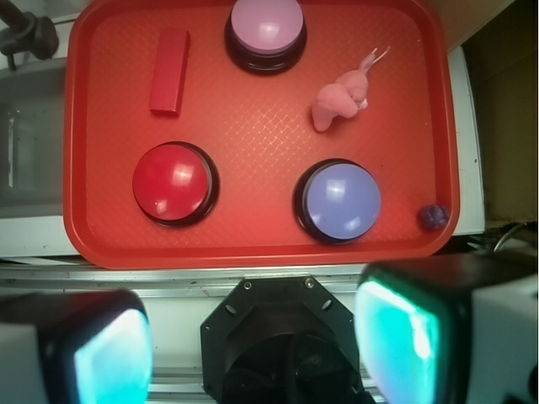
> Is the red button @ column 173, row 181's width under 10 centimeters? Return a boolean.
true
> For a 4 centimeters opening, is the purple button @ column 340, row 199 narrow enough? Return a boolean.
false
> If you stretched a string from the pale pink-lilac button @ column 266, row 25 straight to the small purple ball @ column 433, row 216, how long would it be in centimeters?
25.1
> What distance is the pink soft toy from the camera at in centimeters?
24.4
